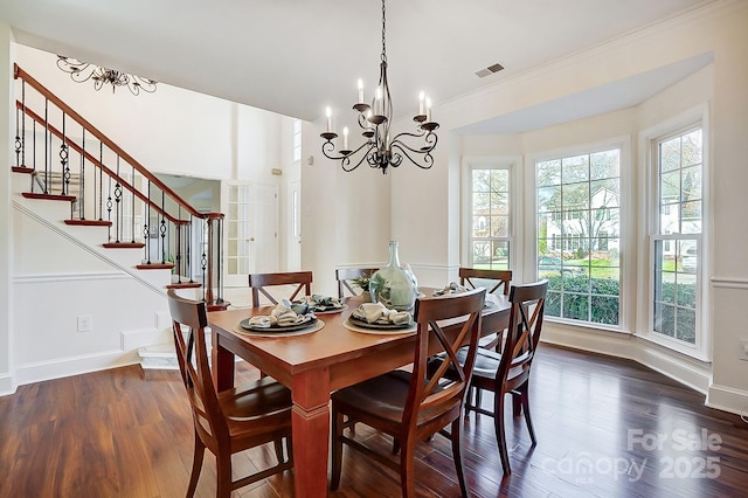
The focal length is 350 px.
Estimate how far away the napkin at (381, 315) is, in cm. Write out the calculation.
Endpoints: (351, 313), (412, 316)
Physical size ≈ 27.8 cm
Size in the image = sqrt((412 - 351)^2 + (316 - 313)^2) = 61 px
Distance from the camera = focal length * physical size / size in the image = 350 * 27.8 / 61 = 159.5 cm
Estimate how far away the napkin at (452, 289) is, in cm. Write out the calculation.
Endpoints: (432, 294), (467, 289)
Physical size ≈ 21.8 cm
Size in the image = sqrt((467 - 432)^2 + (294 - 289)^2) = 35 px
Distance from the camera = focal length * physical size / size in the image = 350 * 21.8 / 35 = 218.0 cm
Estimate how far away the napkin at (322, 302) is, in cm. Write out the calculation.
Endpoints: (303, 302), (342, 302)
Physical size ≈ 23.0 cm
Size in the image = 342 - 303 = 39 px
Distance from the camera = focal length * physical size / size in the image = 350 * 23.0 / 39 = 206.4 cm
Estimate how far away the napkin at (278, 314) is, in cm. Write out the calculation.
Endpoints: (248, 320), (314, 315)
Physical size ≈ 29.5 cm
Size in the image = sqrt((314 - 248)^2 + (320 - 315)^2) = 66 px
Distance from the camera = focal length * physical size / size in the image = 350 * 29.5 / 66 = 156.4 cm
